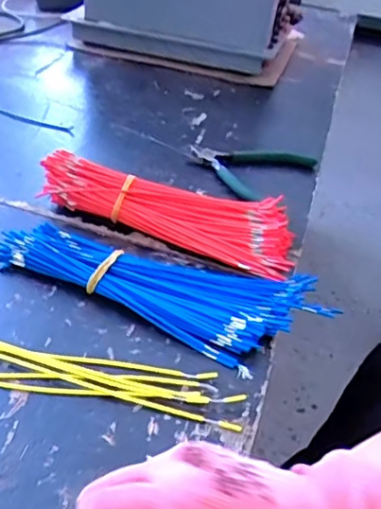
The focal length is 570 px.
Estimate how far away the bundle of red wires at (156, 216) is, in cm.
55.5
